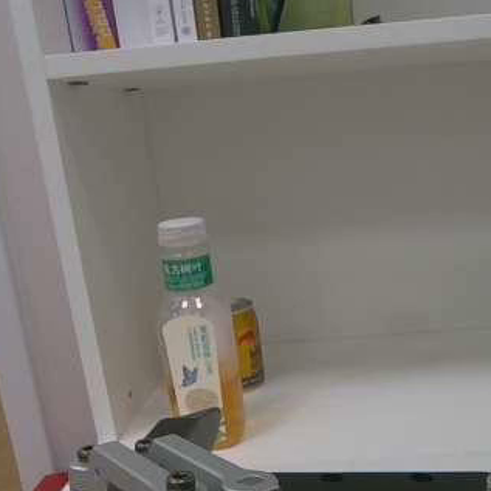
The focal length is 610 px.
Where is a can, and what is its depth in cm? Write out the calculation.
Location: (245, 318)
Endpoints: (242, 297), (253, 386)
Size in pixels = √((253 − 242)² + (386 − 297)²) = 90 px
Actual size ≈ 9.7 cm
Depth = focal length × actual size / size in pixels = 610 × 9.7 / 90 = 65.7 cm
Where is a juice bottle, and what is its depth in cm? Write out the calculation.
Location: (194, 326)
Endpoints: (159, 339), (231, 328)
Size in pixels = √((231 − 159)² + (339 − 328)²) = 73 px
Actual size ≈ 6.1 cm
Depth = focal length × actual size / size in pixels = 610 × 6.1 / 73 = 51.0 cm
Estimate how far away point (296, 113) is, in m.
0.717
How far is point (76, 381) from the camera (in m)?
0.816
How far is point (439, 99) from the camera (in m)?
0.710
